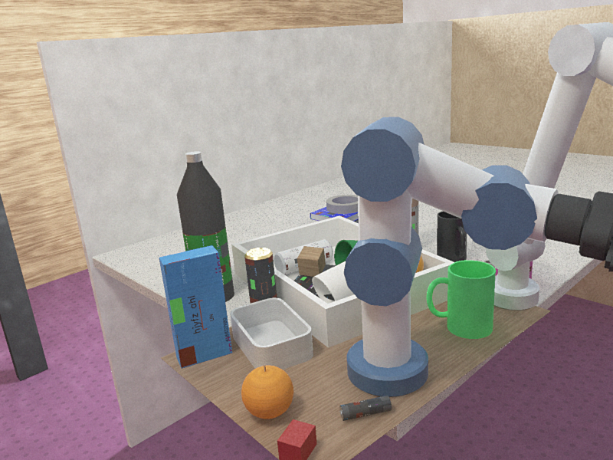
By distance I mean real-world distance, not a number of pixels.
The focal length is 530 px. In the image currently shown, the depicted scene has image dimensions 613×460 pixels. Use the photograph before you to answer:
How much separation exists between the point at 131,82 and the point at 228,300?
0.681 m

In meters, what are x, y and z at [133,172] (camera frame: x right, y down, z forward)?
(-0.475, -0.157, 1.457)

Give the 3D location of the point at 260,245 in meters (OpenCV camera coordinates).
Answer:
(-0.109, 0.037, 1.243)

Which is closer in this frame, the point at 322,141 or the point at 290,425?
the point at 290,425

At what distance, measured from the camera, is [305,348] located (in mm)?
871

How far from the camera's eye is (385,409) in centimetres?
73.7

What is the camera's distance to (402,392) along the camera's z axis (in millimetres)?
771

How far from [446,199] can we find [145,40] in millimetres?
1040

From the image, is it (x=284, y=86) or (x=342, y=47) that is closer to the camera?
(x=284, y=86)

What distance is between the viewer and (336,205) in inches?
57.52

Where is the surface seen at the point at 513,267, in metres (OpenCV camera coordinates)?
(0.373, 0.067, 0.957)

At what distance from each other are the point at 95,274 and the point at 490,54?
6.004ft

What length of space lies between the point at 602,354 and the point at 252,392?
164.9cm

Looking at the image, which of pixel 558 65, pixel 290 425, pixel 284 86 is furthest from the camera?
pixel 284 86

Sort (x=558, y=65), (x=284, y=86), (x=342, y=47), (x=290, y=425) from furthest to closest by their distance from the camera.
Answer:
(x=342, y=47)
(x=284, y=86)
(x=558, y=65)
(x=290, y=425)

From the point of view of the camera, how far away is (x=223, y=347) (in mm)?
908

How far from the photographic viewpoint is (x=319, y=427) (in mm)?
726

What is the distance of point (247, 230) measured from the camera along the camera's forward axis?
1535 millimetres

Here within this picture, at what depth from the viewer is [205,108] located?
157.6 centimetres

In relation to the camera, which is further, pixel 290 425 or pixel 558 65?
pixel 558 65

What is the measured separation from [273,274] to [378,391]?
320 mm

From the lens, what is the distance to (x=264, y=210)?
5.609 feet

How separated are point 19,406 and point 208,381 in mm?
1374
